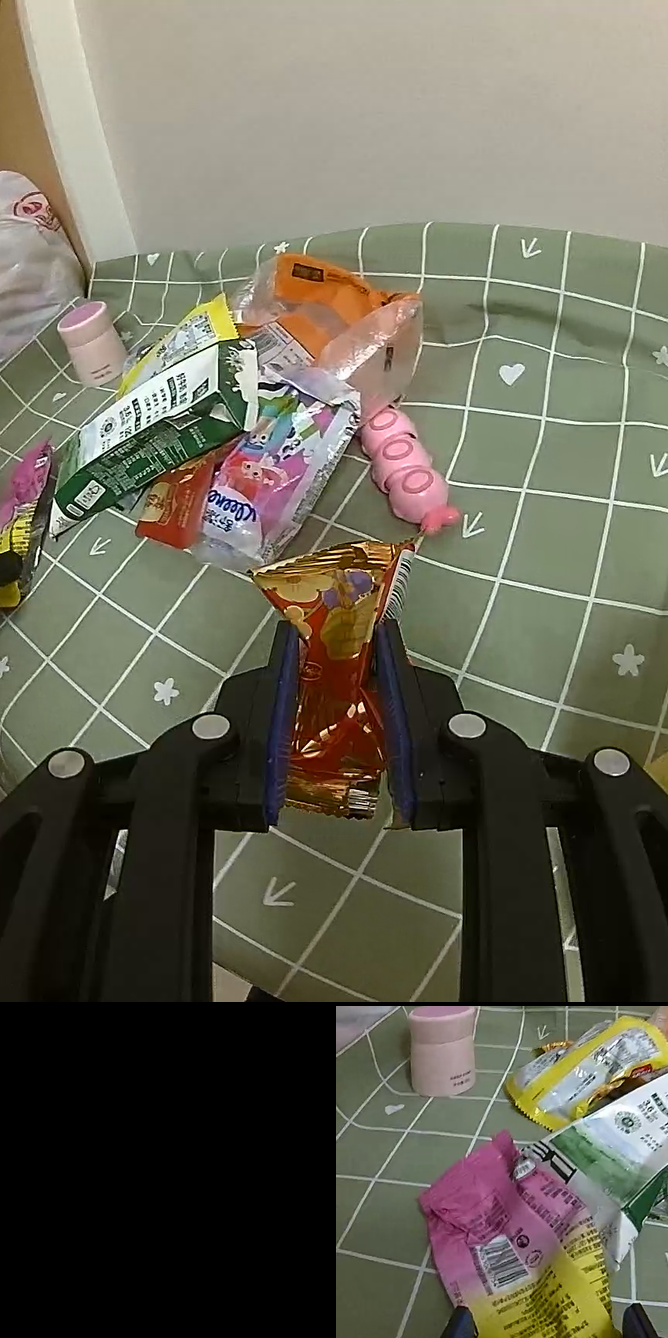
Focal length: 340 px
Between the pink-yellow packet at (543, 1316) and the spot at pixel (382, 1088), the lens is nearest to the pink-yellow packet at (543, 1316).
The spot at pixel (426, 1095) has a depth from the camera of 0.258 metres.
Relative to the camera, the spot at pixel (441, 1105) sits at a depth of 0.248 metres.
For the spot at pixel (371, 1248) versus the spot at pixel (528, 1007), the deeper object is the spot at pixel (528, 1007).
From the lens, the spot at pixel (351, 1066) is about 0.220 metres away.
